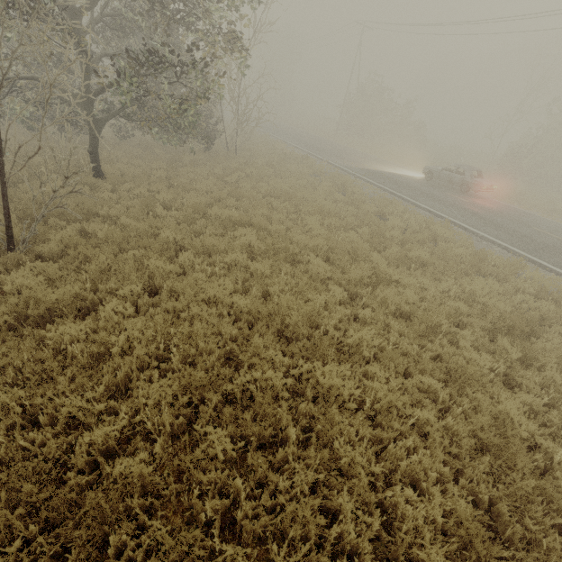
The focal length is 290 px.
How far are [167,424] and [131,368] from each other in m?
1.29

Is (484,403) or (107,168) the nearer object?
(484,403)

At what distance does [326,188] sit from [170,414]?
1260cm

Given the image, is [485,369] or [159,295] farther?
[159,295]

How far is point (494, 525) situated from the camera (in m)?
3.54

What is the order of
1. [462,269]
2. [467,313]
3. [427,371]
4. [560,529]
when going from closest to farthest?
[560,529] → [427,371] → [467,313] → [462,269]

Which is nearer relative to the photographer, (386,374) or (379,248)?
(386,374)

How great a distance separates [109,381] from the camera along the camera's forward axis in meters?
4.12

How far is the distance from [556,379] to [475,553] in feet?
12.5

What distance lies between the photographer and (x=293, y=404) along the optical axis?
4.21 meters

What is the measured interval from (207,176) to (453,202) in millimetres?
12887

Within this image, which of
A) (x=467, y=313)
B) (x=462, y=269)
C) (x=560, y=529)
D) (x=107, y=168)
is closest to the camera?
(x=560, y=529)

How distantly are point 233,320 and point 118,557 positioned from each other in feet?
11.5

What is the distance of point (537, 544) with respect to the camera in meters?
3.07

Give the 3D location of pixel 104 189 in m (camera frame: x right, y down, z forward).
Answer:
(-6.44, -3.35, 10.56)

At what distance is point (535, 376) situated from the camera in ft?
17.7

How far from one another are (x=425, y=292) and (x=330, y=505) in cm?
576

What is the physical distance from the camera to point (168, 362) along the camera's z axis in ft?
16.0

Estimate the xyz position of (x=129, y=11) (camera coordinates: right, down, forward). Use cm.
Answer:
(-563, -1001, 1075)

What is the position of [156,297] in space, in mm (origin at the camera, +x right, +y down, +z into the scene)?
(-2492, 330, 5752)
